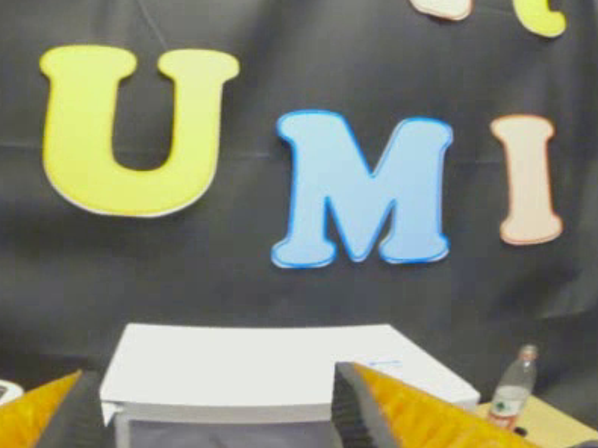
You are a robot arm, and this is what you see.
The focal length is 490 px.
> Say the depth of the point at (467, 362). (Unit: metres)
0.94m
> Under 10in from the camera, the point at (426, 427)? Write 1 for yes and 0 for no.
1
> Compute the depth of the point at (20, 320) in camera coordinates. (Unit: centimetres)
70cm
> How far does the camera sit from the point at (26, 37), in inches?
28in
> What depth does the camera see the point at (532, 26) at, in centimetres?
100cm
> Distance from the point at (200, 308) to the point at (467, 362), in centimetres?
56cm
